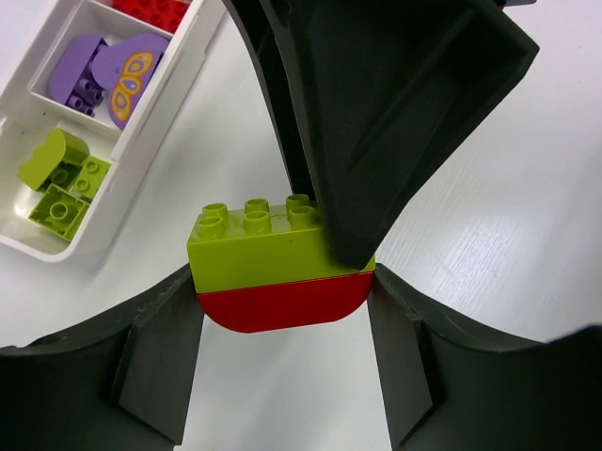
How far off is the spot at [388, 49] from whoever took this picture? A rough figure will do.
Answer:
9 centimeters.
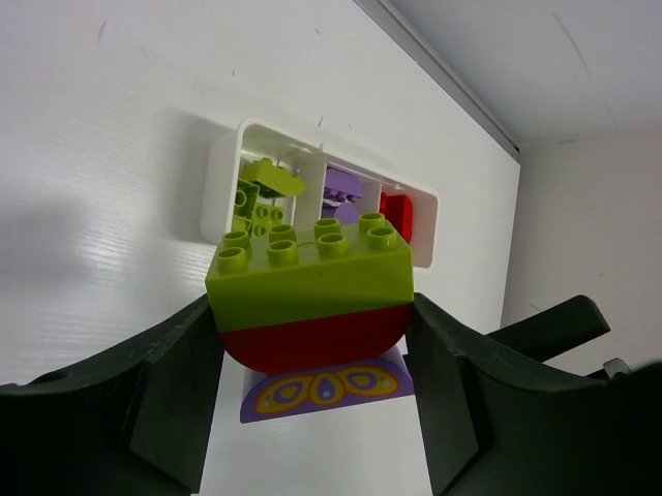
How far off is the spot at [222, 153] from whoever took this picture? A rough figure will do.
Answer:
30 centimeters.
